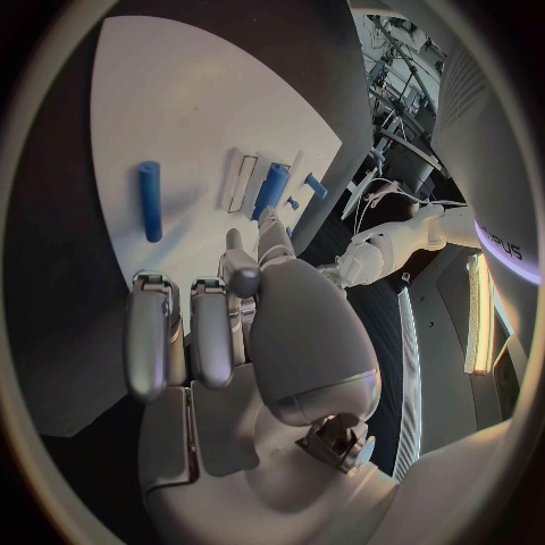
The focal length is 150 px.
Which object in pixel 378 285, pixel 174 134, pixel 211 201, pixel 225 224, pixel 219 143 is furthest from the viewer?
pixel 378 285

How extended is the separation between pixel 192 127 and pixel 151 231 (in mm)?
66

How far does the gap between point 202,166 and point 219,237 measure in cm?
8.9

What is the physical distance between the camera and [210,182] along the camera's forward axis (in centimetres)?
12.4

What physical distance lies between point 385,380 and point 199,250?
1757 mm

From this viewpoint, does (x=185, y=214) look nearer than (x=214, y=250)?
Yes

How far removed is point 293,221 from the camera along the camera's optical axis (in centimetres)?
35.9

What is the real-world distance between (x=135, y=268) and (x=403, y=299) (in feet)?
10.01

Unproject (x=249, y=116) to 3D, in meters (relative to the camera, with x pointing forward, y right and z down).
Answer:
(0.104, -0.016, -0.106)

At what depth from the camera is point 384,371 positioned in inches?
45.14

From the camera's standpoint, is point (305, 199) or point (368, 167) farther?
point (368, 167)

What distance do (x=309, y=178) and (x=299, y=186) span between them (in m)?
0.02

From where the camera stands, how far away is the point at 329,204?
0.58 m

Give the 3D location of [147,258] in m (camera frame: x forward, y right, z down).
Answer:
(0.117, -0.114, -0.011)

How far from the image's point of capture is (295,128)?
0.15 m

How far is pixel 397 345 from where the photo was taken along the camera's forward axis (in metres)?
1.48

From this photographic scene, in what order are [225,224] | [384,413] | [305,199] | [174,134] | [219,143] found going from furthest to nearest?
[384,413] > [305,199] > [225,224] > [219,143] > [174,134]

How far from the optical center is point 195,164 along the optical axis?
10.1 centimetres

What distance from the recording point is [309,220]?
49.0 centimetres

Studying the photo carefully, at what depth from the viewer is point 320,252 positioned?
5.155 feet

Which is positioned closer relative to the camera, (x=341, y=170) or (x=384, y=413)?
(x=341, y=170)

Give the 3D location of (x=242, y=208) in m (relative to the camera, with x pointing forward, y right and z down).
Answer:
(0.168, -0.030, -0.059)

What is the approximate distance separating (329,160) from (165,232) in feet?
1.07
